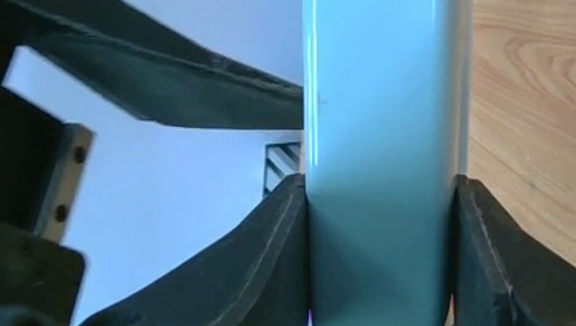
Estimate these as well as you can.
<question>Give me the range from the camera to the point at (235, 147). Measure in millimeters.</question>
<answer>616mm.</answer>
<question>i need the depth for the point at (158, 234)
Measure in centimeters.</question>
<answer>62.1cm.</answer>
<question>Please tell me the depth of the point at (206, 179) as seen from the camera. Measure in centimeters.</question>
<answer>61.7cm.</answer>
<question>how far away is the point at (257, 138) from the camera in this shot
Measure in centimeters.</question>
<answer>62.0cm.</answer>
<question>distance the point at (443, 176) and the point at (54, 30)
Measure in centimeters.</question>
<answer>11.6cm.</answer>
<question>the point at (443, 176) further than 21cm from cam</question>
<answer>No.</answer>
